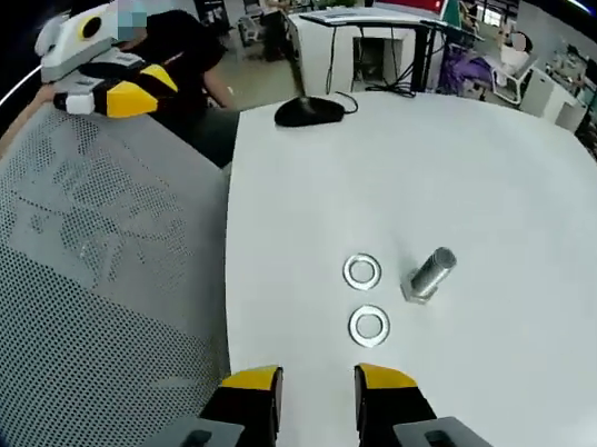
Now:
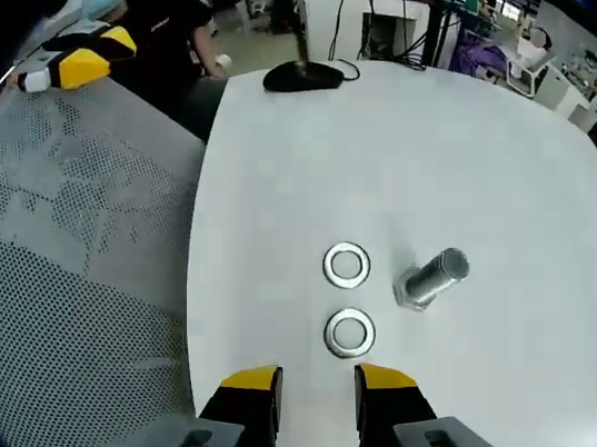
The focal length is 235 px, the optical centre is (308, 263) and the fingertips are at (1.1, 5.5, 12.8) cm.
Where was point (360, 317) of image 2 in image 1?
[376, 312]
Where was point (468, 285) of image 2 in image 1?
[466, 278]
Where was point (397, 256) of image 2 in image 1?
[403, 263]
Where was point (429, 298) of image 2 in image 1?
[430, 291]
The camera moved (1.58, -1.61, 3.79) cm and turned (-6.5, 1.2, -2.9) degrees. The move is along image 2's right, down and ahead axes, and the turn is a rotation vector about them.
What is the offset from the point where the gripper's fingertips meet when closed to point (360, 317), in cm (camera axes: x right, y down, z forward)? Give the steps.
In image 1: (376, 312)
Lens distortion: small
Without the rotation = (376, 312) rotated by (6.5, -1.2, 2.9) degrees = (368, 288)
Shift in y = 288 - 317 = -29 px
Pixels from centre = 288 - 263 = 25 px
Depth = (focal length × move down - pixels from centre × move ahead) / shift = (235 × (-1.61) - 25 × 3.79) / (-29) = (-378.35 - 94.75) / (-29) = -473.1 / (-29) = 16.3 cm
Right of the camera ≈ 3.8 cm
Down from the camera ≈ 3.9 cm
Offset = (right, down, depth) - fingertips = (3.8, 3.9, 16.3) - (1.1, 5.5, 12.8) = (2.7, -1.6, 3.5) cm
Between the fingers? no
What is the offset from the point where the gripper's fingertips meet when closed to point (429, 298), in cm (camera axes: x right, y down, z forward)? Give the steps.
In image 1: (430, 291)
Lens distortion: noticeable, but triangulation still works here
Without the rotation = (430, 291) rotated by (6.5, -1.2, 2.9) degrees = (422, 270)
Shift in y = 270 - 298 = -28 px
Pixels from centre = 270 - 263 = 7 px
Depth = (focal length × move down - pixels from centre × move ahead) / shift = (235 × (-1.61) - 7 × 3.79) / (-28) = (-378.35 - 26.53) / (-28) = -404.88 / (-28) = 14.5 cm
Right of the camera ≈ 8.4 cm
Down from the camera ≈ 2.4 cm
Offset = (right, down, depth) - fingertips = (8.4, 2.4, 14.5) - (1.1, 5.5, 12.8) = (7.3, -3.1, 1.7) cm
Between the fingers? no
